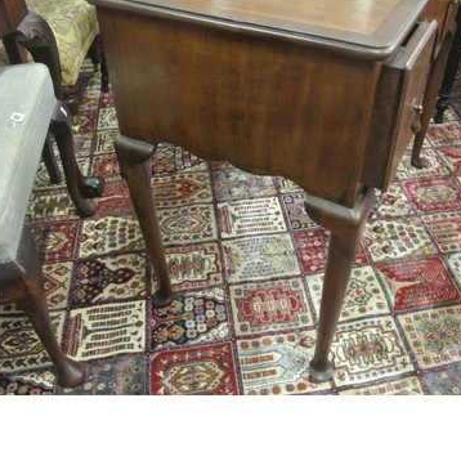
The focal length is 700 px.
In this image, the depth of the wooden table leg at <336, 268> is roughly one hundred twenty-four centimetres.
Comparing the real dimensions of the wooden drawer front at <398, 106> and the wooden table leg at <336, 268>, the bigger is the wooden table leg.
